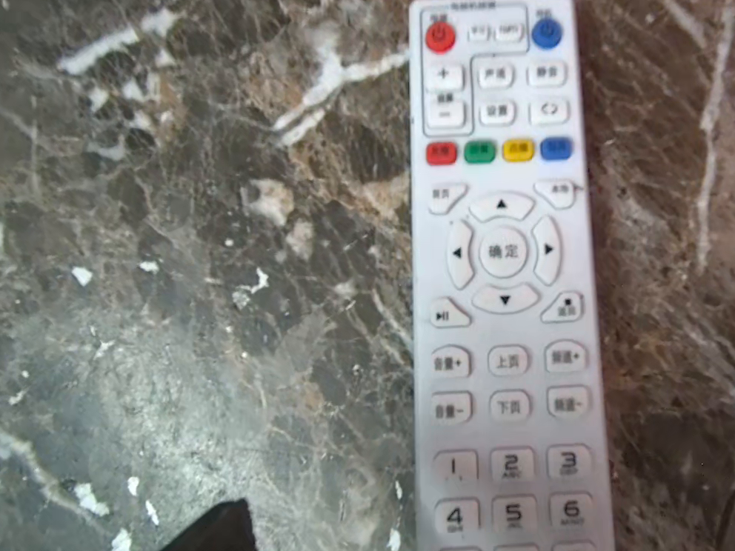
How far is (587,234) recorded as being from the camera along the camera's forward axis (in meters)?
0.13

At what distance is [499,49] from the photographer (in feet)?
0.45

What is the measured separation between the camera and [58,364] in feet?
0.58

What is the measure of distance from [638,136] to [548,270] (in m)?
0.05

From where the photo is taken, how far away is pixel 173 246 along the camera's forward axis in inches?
6.76

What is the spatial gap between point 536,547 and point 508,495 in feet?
0.04

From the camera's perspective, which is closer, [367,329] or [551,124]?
[551,124]

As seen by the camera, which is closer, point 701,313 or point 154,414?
point 701,313

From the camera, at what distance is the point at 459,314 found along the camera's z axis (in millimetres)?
132

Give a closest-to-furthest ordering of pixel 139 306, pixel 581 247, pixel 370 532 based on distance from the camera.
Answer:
pixel 581 247
pixel 370 532
pixel 139 306

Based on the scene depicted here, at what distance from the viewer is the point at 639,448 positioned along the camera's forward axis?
0.439 ft

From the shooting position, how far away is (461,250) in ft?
0.44

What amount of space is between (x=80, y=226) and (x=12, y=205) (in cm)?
2.2

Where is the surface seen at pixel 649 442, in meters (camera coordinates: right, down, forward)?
(0.082, 0.047, 0.133)

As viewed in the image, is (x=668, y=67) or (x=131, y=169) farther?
(x=131, y=169)

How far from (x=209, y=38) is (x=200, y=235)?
0.06 meters

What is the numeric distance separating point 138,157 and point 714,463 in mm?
195

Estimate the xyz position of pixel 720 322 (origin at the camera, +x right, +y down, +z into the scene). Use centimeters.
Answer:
(10.5, 1.4, 12.9)

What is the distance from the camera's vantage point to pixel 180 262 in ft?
0.56

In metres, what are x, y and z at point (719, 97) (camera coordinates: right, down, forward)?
(0.110, -0.053, 0.133)

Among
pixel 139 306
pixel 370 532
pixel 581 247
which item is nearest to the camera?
pixel 581 247

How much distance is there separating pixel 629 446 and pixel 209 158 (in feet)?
0.50

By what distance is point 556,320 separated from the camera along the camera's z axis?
126 millimetres
